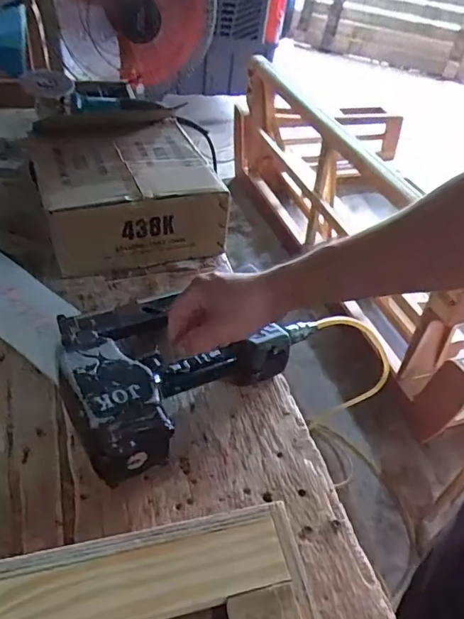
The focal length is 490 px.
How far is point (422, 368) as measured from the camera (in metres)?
1.442

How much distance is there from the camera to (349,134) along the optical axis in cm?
248.5

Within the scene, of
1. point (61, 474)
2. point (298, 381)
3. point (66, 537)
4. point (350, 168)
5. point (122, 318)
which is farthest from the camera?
point (350, 168)

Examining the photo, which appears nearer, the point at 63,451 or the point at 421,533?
the point at 63,451

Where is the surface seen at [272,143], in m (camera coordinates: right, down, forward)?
(0.168, -0.682, 2.012)

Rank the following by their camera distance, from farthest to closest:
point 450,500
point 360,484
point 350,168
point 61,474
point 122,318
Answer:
1. point 350,168
2. point 360,484
3. point 450,500
4. point 122,318
5. point 61,474

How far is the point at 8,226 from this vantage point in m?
0.713

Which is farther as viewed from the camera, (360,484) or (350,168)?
(350,168)

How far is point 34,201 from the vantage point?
2.565ft

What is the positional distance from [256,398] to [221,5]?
237.4 cm

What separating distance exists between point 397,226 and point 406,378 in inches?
45.34

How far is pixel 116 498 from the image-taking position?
1.480ft

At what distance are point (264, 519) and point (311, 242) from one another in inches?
63.83

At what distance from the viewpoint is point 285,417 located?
53.4 cm

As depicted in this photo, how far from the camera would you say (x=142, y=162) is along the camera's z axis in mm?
692

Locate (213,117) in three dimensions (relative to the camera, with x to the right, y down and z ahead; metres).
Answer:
(-0.103, -1.092, 2.783)

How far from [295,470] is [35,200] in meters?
0.585

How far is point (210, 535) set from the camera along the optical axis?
0.346 metres

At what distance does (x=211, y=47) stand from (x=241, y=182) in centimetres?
71.7

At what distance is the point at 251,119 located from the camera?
7.209 ft

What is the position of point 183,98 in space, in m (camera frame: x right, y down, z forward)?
(-0.258, -1.121, 2.597)

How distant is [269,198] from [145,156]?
155.9 centimetres

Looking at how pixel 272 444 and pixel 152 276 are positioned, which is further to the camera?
pixel 152 276
